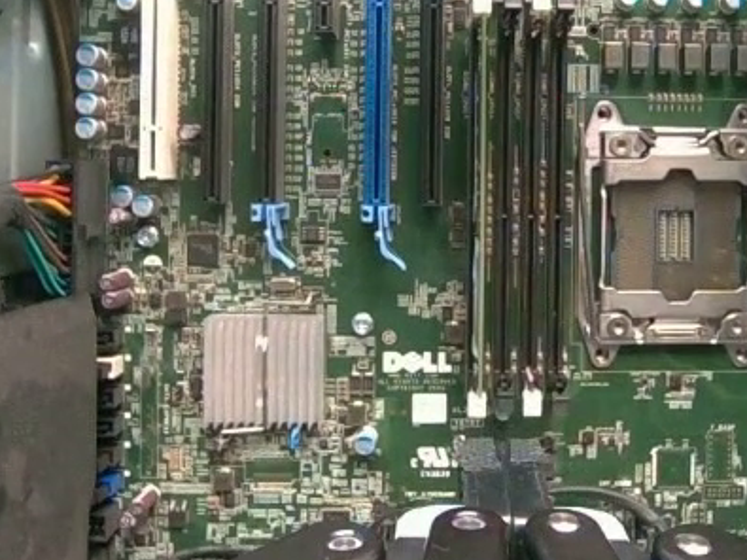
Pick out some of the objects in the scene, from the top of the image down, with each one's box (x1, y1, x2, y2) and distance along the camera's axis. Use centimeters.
silver heatsink: [202, 312, 325, 431], 28.3 cm
black cable: [550, 486, 669, 532], 28.7 cm

